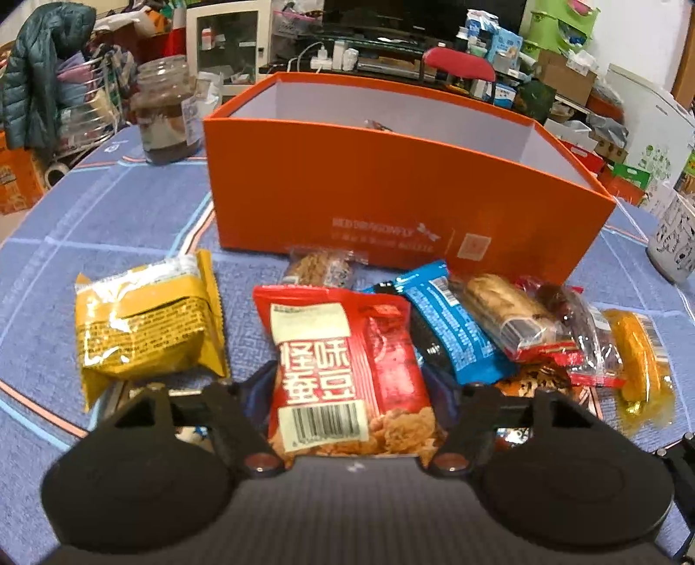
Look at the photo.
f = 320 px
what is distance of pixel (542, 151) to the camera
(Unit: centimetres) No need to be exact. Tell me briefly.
Pixel (542, 151) lies at roughly 28 centimetres from the camera.
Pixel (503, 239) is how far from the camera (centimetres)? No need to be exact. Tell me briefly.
From the lens, pixel (503, 239) is about 21 centimetres away.
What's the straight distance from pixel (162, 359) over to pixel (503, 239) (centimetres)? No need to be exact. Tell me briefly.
Taking depth into account, pixel (162, 359) and pixel (503, 239) are 22 centimetres apart.
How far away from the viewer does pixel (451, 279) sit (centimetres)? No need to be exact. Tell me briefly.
The depth of pixel (451, 279) is 21 centimetres.
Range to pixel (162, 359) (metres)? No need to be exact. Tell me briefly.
In camera coordinates, pixel (162, 359) has a depth of 0.14 metres.
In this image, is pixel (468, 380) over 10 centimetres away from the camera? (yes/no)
Yes.
